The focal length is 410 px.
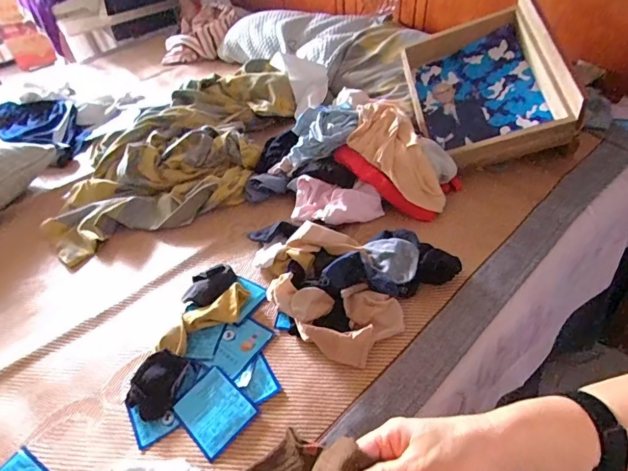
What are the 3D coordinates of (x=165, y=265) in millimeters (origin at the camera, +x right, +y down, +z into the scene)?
(-301, 61, 842)

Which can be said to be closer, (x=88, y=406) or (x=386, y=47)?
(x=88, y=406)

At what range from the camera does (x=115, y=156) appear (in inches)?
39.42

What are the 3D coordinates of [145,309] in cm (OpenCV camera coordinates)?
(-30.4, 13.4, 74.9)

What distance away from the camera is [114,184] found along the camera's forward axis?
98.3 centimetres

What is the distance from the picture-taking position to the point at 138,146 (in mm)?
938

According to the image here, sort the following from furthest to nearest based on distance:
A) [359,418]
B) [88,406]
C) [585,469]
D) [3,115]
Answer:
1. [3,115]
2. [88,406]
3. [359,418]
4. [585,469]

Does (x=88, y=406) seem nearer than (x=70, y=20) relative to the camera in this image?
Yes

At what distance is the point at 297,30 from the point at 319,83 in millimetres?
306

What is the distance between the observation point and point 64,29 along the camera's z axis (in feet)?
6.197

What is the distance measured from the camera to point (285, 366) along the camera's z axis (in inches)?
24.58

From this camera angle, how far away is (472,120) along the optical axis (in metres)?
0.965

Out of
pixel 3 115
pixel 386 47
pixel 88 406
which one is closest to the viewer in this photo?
pixel 88 406

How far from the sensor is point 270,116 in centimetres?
111.6

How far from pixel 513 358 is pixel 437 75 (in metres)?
0.701

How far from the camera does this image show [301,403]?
0.585m

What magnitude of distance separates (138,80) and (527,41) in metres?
1.318

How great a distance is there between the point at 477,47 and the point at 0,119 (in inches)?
57.09

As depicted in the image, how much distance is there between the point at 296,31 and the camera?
1.371 meters

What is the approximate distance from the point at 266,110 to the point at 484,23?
1.892 ft

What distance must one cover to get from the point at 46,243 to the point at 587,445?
3.271 ft

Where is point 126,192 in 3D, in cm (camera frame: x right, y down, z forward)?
(-44.2, -10.2, 97.8)
